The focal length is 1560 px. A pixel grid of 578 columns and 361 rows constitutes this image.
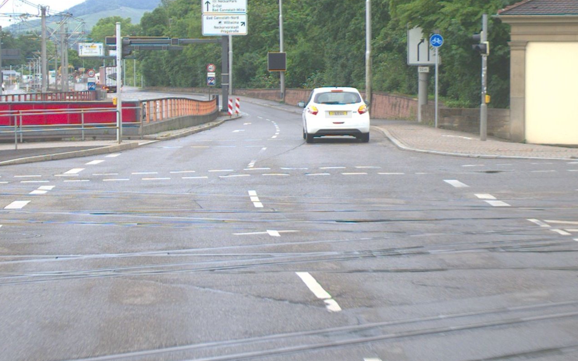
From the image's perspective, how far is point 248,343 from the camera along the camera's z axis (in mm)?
10158

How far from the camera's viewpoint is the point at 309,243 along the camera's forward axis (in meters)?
16.9

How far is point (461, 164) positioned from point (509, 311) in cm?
1781

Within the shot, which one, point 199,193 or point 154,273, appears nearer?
point 154,273

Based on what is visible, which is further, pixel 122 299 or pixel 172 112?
pixel 172 112

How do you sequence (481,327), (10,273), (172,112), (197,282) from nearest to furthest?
(481,327), (197,282), (10,273), (172,112)

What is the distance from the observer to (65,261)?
15.2 meters

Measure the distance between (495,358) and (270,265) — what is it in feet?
17.9

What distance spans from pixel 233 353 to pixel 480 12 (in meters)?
45.4

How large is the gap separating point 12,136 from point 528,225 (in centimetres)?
2330

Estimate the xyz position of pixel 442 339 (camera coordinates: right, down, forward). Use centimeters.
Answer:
(103, 106, 1055)

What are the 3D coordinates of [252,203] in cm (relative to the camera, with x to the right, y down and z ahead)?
(-51, 32, 2184)

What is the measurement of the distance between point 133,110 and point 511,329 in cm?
3188

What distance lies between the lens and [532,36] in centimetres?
4967

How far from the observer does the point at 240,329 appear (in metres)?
10.7

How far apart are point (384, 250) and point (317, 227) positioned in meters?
2.26

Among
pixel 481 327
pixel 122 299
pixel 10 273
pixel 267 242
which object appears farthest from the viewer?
pixel 267 242

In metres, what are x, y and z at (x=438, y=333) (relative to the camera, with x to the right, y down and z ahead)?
(1.00, 1.02, 10.57)

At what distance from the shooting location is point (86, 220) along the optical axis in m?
19.7

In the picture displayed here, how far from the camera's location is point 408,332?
10776 millimetres

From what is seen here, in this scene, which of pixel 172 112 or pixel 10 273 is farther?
pixel 172 112

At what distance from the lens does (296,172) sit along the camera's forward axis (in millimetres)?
27712

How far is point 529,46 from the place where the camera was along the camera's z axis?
4979 cm
